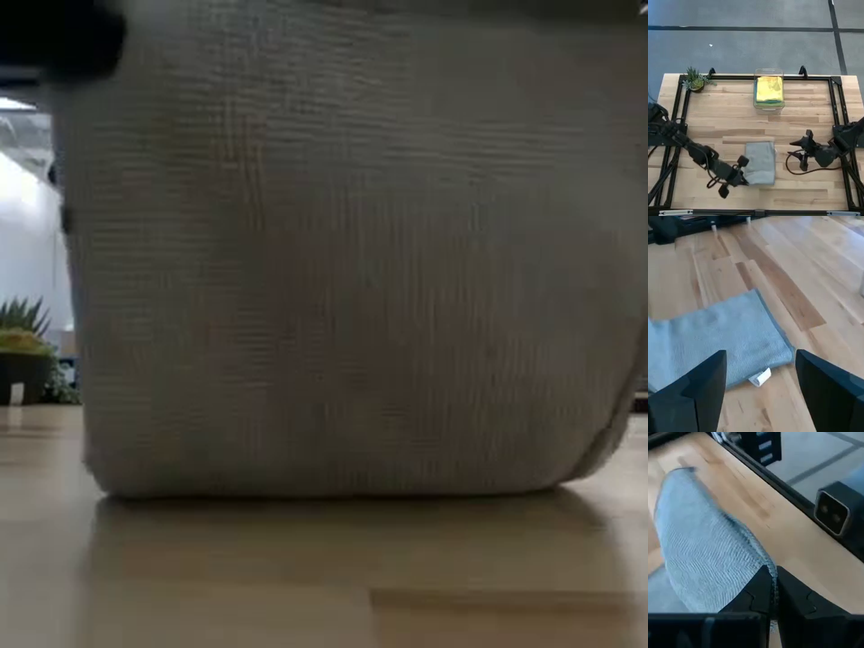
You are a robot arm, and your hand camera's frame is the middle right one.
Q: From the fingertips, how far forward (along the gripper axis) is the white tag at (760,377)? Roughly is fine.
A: about 11 cm
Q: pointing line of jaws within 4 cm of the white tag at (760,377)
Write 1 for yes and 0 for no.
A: 0
